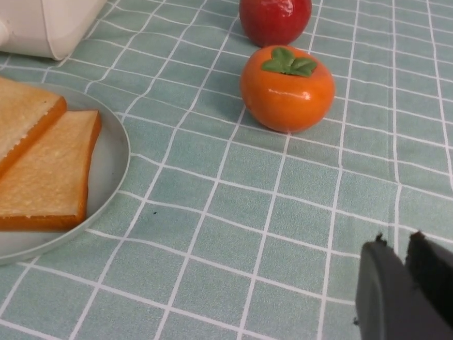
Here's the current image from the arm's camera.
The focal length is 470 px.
The physical width of the orange persimmon comes out to 8.3 cm.
The depth of the orange persimmon is 39.7 cm.
In this photo, of the cream-white bread machine and the red apple, the more distant one is the red apple.
